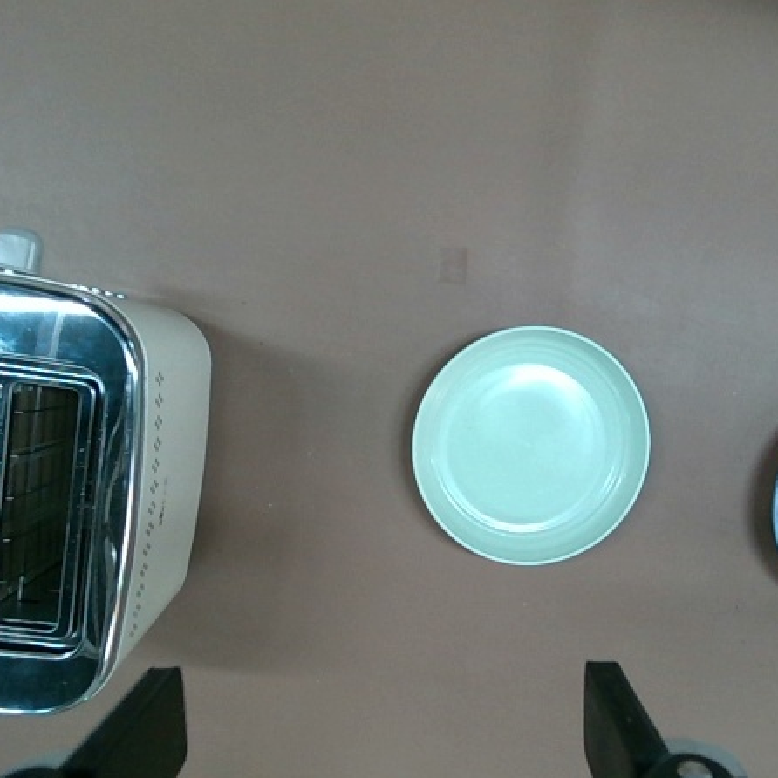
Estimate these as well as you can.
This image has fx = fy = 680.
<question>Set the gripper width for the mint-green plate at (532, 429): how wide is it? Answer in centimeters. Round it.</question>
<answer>20cm</answer>
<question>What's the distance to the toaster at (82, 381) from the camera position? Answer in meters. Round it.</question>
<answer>0.37m</answer>
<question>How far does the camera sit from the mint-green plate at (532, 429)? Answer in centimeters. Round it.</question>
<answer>57cm</answer>
